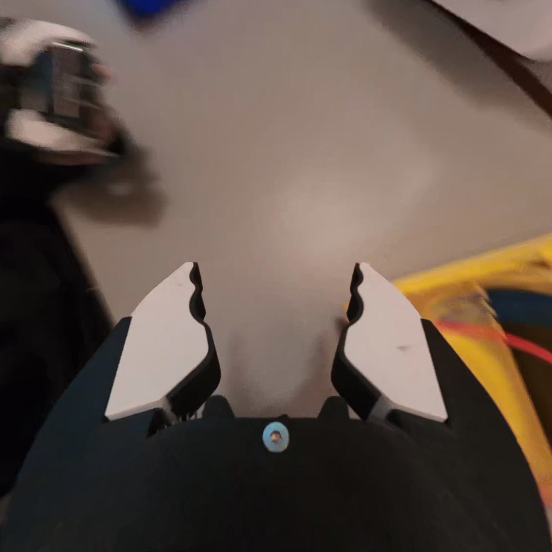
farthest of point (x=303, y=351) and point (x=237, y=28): Point (x=237, y=28).
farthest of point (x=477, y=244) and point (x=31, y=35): Point (x=477, y=244).
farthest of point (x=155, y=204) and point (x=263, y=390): Point (x=155, y=204).
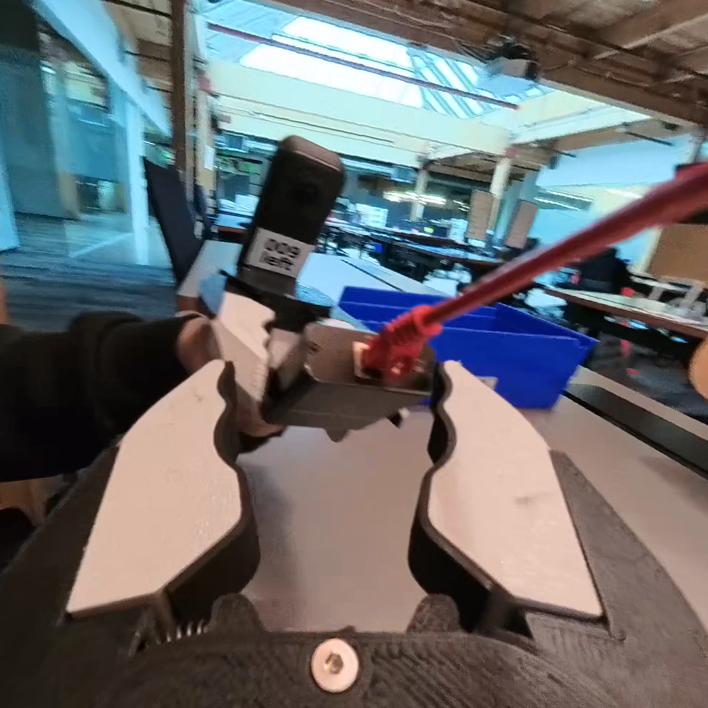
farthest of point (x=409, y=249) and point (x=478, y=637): Point (x=409, y=249).
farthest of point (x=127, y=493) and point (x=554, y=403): Point (x=554, y=403).
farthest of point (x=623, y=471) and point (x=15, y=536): Point (x=623, y=471).
